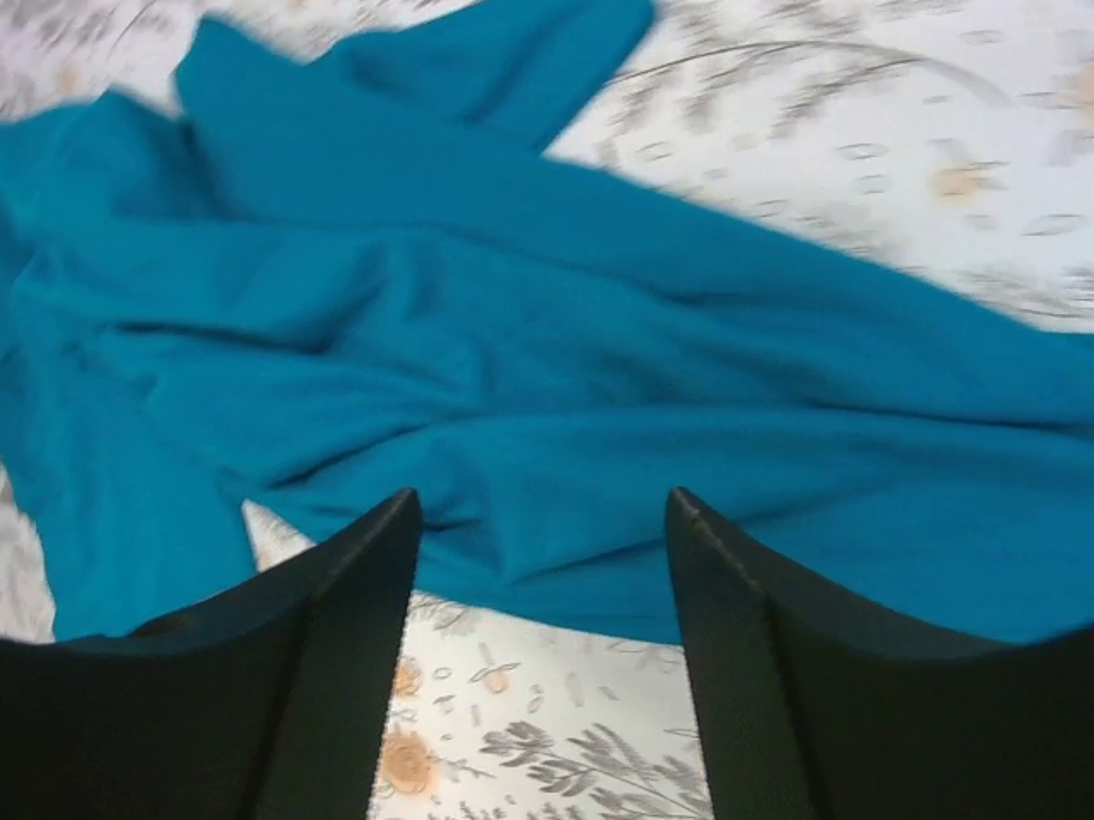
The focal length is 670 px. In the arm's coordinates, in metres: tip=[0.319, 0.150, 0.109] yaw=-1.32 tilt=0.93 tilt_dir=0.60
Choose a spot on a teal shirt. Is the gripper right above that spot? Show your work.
Teal shirt: pixel (547, 342)
Where the gripper would land: (657, 469)
Error right in the image ≈ -0.043 m
Error up in the image ≈ 0.046 m
Image right, in the arm's axes = (cos(yaw), sin(yaw)) = (cos(-1.32), sin(-1.32)) = (0.248, -0.969)
Image up, in the arm's axes = (-sin(yaw), cos(yaw)) = (0.969, 0.248)
Move = error right * image right + error up * image up = -0.043 * (0.248, -0.969) + 0.046 * (0.969, 0.248) = (0.034, 0.053) m
Target = tip + move = (0.319, 0.150) + (0.034, 0.053) = (0.353, 0.203) m
Length of the move = sqrt(0.034^2 + 0.053^2) = 0.063 m
Lined up (within 0.02 m)? 0.063 >= 0.02, so no
